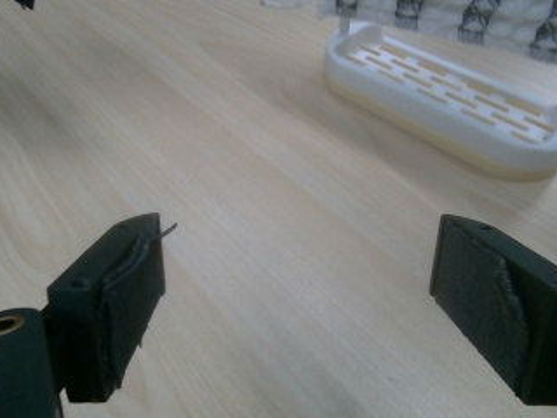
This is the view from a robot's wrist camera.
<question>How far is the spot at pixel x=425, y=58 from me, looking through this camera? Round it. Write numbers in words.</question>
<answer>Twenty-seven centimetres</answer>
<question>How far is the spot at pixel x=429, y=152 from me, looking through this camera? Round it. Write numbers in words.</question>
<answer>Twenty-four centimetres</answer>
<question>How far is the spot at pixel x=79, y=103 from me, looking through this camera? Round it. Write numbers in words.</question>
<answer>Twenty-seven centimetres</answer>
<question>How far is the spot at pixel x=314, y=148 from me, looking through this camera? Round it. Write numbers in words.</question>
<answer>Twenty-four centimetres</answer>
